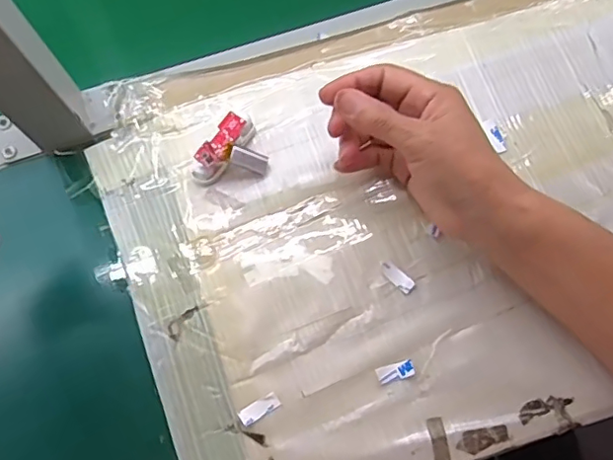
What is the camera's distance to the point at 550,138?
413 millimetres

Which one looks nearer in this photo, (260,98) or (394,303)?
(394,303)

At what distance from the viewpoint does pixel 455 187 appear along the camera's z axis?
1.074 feet

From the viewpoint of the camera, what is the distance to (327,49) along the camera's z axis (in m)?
0.440

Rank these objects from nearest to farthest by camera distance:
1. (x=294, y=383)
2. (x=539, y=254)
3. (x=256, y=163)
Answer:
(x=539, y=254)
(x=294, y=383)
(x=256, y=163)

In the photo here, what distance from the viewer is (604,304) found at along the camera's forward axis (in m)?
0.321

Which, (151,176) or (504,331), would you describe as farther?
(151,176)

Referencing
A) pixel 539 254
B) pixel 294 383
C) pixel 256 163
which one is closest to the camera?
pixel 539 254

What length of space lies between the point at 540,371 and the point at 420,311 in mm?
86

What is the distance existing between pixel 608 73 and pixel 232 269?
325 mm

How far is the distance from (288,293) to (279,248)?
0.109ft

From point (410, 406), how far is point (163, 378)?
0.162 m

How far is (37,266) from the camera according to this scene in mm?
439

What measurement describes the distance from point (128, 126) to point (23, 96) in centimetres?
8.2

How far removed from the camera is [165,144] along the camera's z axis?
1.362ft

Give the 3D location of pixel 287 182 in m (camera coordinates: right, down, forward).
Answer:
(-0.014, -0.035, 0.406)

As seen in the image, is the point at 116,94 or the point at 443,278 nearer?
the point at 443,278

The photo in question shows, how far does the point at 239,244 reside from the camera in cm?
39.3

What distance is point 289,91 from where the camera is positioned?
0.424m

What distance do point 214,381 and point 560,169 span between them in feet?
0.944

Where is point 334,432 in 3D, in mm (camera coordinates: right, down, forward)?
(18, 129, 353)

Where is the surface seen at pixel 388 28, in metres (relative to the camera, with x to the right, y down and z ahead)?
(0.066, -0.163, 0.448)

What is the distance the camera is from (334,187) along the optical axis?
0.406 meters
